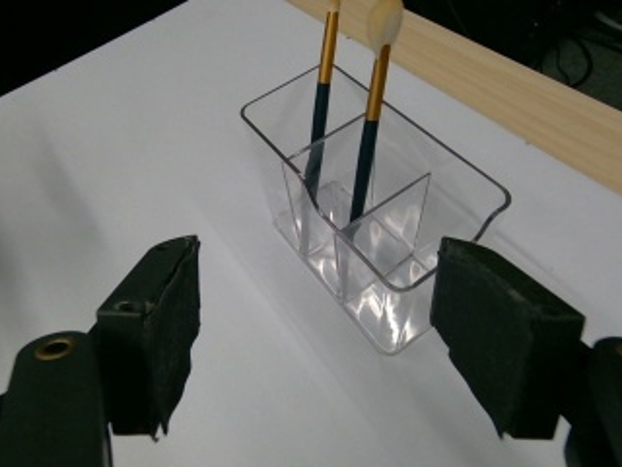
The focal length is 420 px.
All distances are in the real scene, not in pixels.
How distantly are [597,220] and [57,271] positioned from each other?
0.375 meters

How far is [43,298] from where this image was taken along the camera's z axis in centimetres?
28.8

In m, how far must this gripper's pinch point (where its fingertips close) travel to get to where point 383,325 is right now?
0.129

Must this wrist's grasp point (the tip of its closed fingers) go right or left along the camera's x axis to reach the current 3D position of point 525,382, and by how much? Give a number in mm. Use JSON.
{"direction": "right", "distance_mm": 36}

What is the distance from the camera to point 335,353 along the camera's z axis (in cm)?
25.0

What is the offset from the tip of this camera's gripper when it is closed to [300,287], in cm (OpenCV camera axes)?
(-0.7, 2.8, 16.4)

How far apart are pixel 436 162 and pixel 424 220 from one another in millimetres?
42

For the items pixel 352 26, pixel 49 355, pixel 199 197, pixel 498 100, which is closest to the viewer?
pixel 49 355

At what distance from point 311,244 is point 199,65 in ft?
0.896

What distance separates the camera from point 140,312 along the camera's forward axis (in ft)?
0.213

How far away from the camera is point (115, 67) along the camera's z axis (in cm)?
43.6

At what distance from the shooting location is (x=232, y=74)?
40.9 cm

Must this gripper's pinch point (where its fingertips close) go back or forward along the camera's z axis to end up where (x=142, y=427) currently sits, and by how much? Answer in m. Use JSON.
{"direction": "back", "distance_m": 0.043}

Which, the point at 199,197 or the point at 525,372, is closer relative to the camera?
the point at 525,372

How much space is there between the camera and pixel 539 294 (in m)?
0.076

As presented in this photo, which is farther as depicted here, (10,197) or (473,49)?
(473,49)

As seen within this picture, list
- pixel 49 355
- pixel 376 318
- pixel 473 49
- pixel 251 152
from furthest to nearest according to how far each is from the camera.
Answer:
pixel 473 49 → pixel 251 152 → pixel 376 318 → pixel 49 355

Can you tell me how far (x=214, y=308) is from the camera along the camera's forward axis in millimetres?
273

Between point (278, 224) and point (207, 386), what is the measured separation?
113 mm

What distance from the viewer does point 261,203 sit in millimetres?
318

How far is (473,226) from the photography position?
20.6 centimetres

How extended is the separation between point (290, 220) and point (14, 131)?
1.066 feet

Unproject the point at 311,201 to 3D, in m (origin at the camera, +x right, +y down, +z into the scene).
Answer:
(0.000, -0.015, 0.202)

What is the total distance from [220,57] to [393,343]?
1.100 ft

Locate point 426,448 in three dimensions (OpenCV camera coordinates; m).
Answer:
(0.058, 0.109, 0.219)

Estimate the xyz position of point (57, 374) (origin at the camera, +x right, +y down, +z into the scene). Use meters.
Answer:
(-0.037, 0.020, 0.058)
